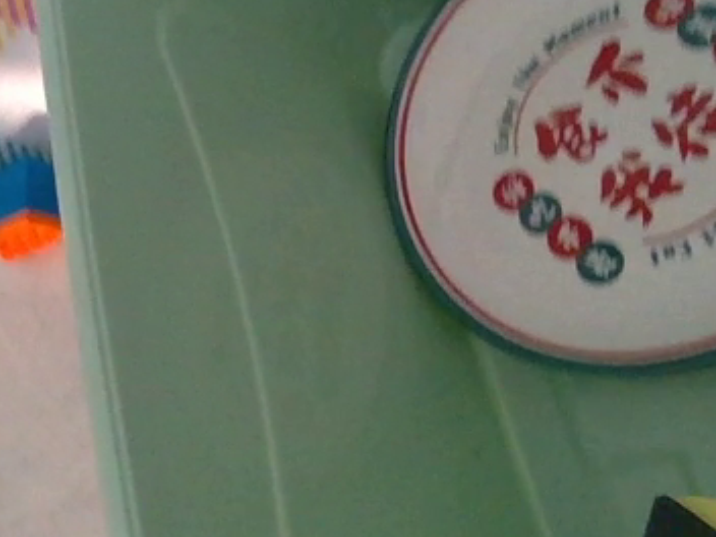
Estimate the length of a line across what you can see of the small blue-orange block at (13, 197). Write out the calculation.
Actual size ≈ 6.1 cm
Edges: (10, 165), (20, 254)
Apparent size = √((20 - 10)² + (254 - 165)²) = 90 px
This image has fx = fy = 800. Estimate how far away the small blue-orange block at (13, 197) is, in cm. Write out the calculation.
Distance from the camera = focal length · actual size / apparent size = 800 · 6.1 / 90 = 54.2 cm
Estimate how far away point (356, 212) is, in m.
0.322
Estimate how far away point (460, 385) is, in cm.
32.2
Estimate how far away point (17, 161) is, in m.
0.536
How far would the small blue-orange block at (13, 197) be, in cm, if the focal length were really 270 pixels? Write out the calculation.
Distance from the camera = focal length · actual size / apparent size = 270 · 6.1 / 90 = 18.3 cm
